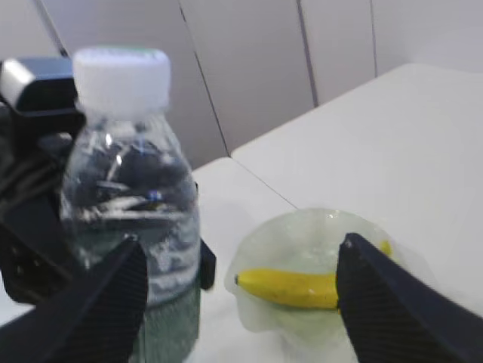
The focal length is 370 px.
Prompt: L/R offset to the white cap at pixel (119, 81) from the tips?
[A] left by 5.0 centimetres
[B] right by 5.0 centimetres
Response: [A] left by 5.0 centimetres

